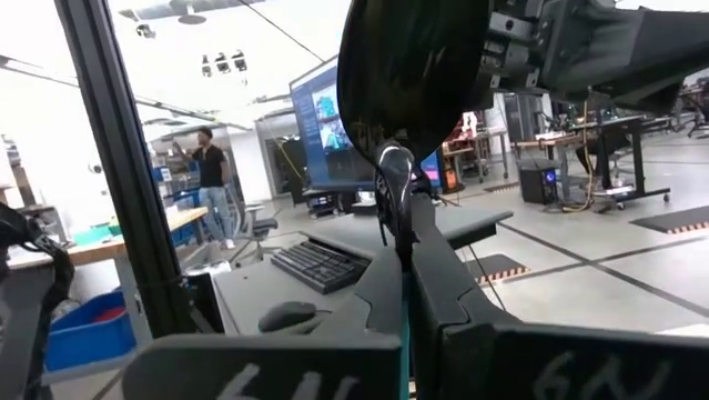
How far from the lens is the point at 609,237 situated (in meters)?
3.259

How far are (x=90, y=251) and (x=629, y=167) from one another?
538.4 cm

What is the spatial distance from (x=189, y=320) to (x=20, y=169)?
3971mm

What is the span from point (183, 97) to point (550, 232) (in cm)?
473.7

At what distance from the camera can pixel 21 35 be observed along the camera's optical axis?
9.623 feet

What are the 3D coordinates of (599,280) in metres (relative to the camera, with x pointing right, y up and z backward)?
(1.757, -0.576, -2.540)

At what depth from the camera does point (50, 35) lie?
3.100 metres

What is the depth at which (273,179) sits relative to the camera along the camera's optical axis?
5352mm

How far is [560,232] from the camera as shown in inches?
142.07

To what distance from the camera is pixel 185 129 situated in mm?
5032

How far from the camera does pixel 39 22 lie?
300.9 centimetres

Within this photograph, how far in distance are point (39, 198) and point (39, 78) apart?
107.9 cm

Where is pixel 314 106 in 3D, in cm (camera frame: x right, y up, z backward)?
(-13.8, 32.3, -124.3)

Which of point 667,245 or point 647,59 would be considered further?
point 667,245

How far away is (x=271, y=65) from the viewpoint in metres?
4.869

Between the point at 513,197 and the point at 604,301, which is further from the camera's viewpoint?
the point at 513,197

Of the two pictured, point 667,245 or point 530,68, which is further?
point 667,245

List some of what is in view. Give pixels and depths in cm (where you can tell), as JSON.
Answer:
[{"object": "keyboard", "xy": [318, 265], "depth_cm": 102.0}, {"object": "person", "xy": [210, 177]}]
